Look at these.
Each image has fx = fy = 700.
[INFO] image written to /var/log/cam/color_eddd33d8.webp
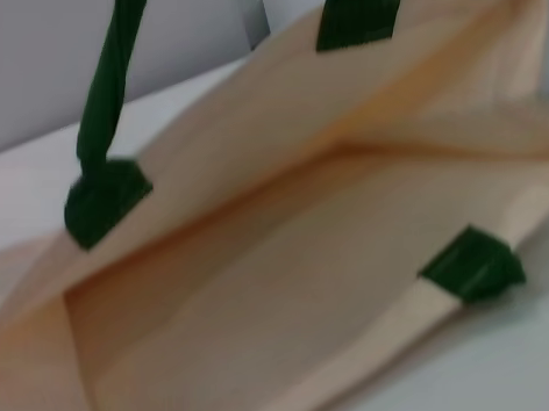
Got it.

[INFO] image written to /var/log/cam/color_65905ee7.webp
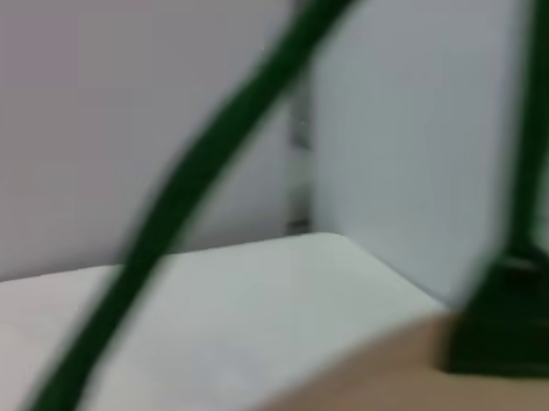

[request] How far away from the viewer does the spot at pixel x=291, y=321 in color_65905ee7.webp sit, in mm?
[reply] 608 millimeters
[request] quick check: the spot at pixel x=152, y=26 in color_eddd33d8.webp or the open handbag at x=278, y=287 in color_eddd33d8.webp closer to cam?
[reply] the open handbag at x=278, y=287 in color_eddd33d8.webp
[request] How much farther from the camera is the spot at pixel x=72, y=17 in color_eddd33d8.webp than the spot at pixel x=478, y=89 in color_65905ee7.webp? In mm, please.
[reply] 229 millimeters
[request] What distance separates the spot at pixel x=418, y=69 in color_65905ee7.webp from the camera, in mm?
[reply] 653 millimeters
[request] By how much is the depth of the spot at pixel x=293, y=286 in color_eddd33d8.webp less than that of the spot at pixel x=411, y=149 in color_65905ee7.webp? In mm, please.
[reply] 262 millimeters
